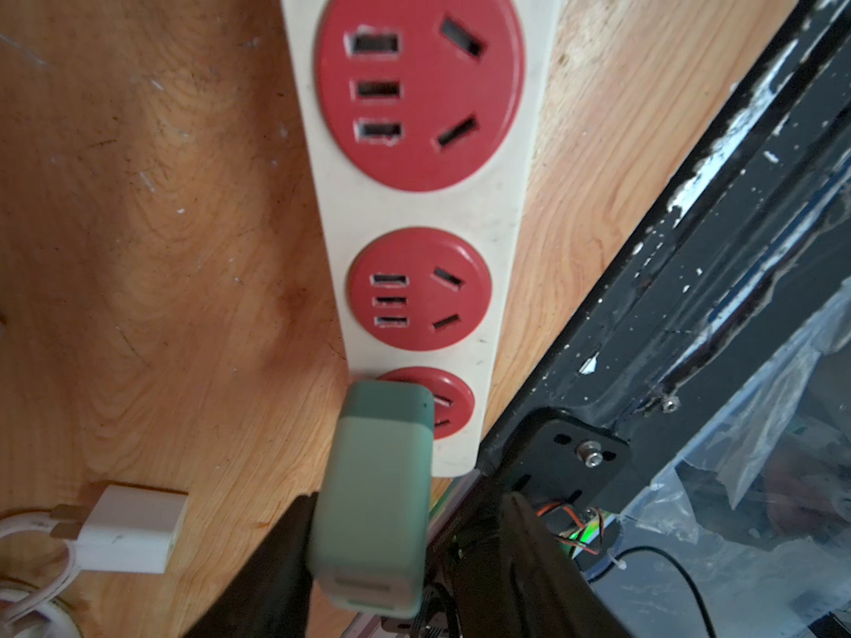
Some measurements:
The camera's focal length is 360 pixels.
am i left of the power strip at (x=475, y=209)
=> Yes
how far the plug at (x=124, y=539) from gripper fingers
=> 139mm
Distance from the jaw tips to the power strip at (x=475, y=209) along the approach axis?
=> 11mm
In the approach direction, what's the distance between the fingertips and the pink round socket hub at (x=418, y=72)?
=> 6mm
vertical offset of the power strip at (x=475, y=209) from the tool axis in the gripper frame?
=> Up 72mm
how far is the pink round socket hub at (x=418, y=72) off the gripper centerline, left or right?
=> Right 2mm
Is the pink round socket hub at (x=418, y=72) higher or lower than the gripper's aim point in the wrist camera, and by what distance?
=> Up 94mm
